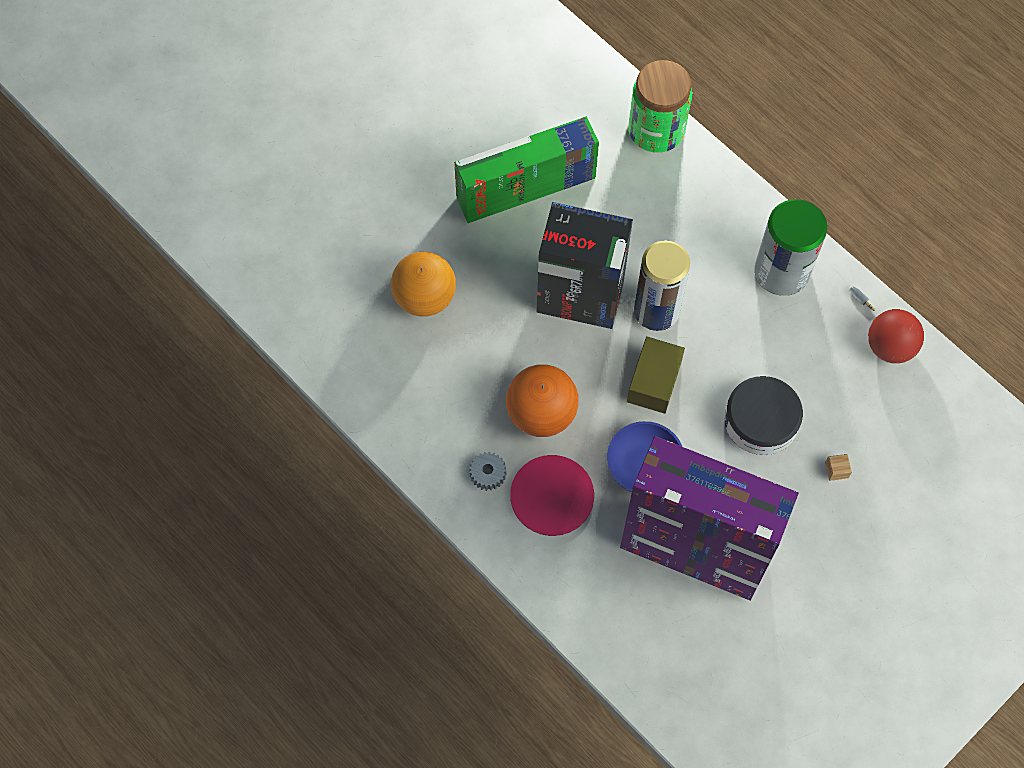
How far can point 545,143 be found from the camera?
1.959 meters

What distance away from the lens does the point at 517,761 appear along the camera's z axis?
2490 mm

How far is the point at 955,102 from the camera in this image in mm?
2913

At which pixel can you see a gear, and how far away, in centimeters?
[487, 478], 188.2 centimeters

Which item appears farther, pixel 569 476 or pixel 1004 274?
pixel 1004 274

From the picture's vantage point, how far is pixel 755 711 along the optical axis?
1.800m

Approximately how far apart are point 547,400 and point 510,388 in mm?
49

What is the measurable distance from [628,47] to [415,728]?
123.3cm

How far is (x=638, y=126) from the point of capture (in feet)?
6.607

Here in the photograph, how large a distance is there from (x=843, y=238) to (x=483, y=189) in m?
1.039

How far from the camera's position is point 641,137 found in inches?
79.88

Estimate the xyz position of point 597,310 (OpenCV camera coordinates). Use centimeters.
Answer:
(9.7, -8.4, 192.8)

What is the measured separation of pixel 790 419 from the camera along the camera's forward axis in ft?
6.191

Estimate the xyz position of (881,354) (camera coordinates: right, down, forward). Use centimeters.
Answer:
(41.8, -3.3, 191.7)

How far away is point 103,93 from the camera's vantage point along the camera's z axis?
208.4 centimetres

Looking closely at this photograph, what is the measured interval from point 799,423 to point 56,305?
1.390 metres

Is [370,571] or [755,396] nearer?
[755,396]
